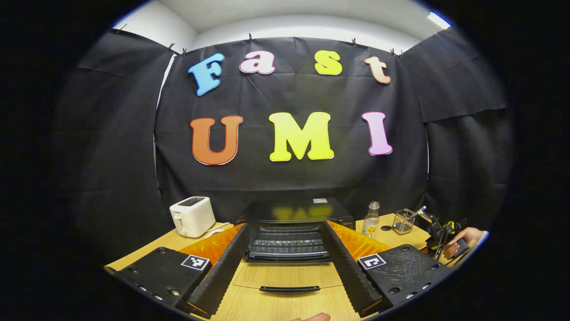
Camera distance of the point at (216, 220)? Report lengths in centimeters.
76.5 cm, roughly.
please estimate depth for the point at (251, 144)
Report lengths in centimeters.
About 77.7 cm from the camera.
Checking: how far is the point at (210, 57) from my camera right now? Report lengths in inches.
Looks like 29.0 in.
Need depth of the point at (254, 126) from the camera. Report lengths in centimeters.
It's 78.5 cm away.
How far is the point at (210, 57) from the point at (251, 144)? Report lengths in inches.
Straight line: 30.4 in.
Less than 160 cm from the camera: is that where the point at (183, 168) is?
Yes
